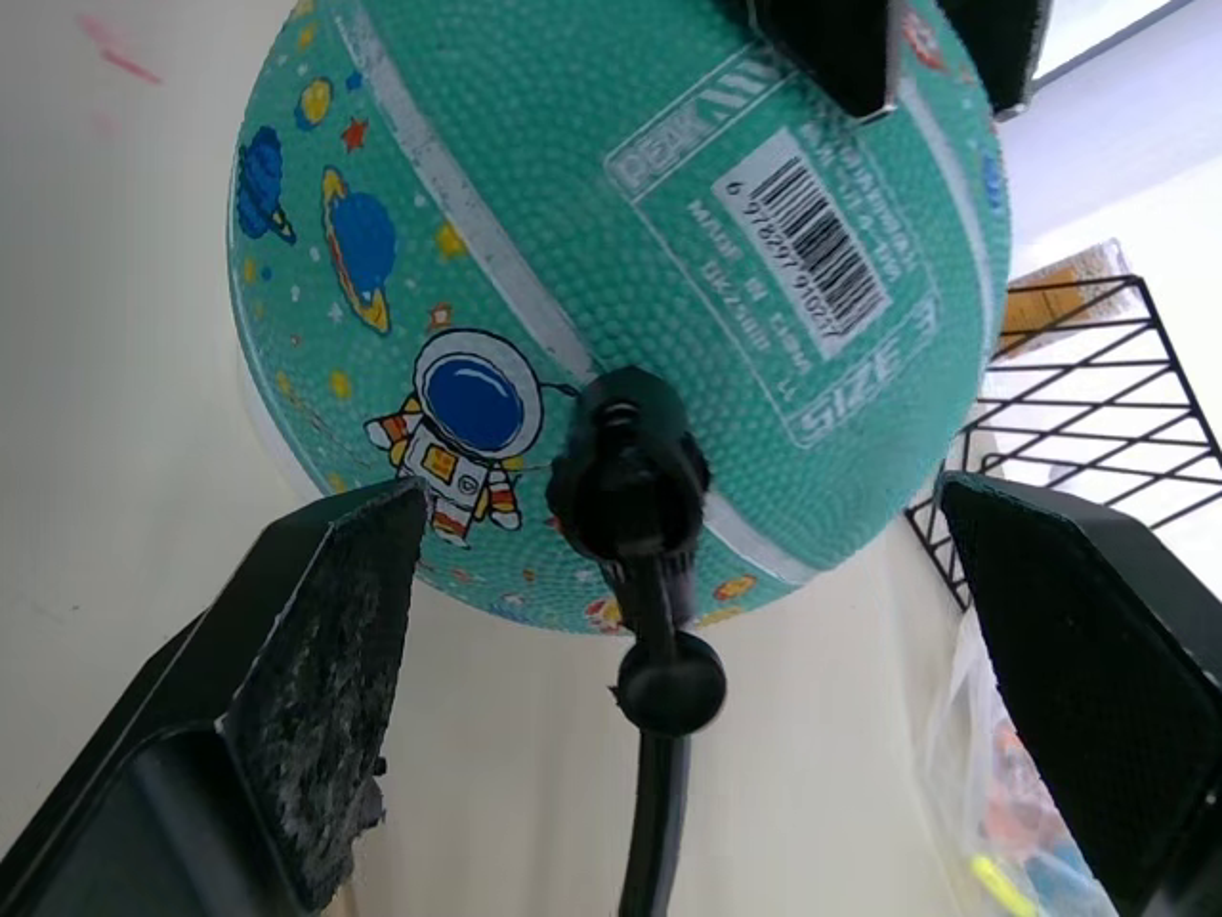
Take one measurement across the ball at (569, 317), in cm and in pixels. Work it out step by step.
Physical span ≈ 13.3 cm
Edges: (237, 317), (999, 317)
Span in the image = 999 - 237 = 762 px
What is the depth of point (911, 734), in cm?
41.0
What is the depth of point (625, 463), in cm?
8.1
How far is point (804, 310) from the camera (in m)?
0.103
